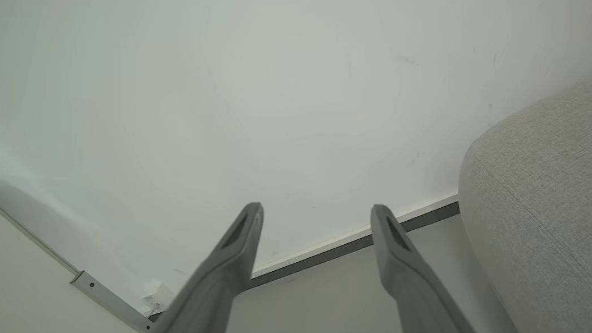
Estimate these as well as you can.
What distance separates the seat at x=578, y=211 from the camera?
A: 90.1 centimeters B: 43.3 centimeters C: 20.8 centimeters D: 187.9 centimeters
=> C: 20.8 centimeters
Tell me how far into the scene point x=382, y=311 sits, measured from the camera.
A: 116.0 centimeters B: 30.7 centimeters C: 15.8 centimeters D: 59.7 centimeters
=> D: 59.7 centimeters
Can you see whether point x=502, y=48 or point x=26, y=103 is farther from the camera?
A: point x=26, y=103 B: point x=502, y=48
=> A: point x=26, y=103
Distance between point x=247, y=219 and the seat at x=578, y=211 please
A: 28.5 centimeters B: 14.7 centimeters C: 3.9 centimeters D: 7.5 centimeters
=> A: 28.5 centimeters
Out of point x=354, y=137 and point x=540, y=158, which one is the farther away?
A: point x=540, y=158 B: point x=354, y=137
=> B: point x=354, y=137
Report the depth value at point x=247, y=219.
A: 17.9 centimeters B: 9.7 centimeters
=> B: 9.7 centimeters
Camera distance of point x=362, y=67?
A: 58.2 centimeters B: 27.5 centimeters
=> A: 58.2 centimeters
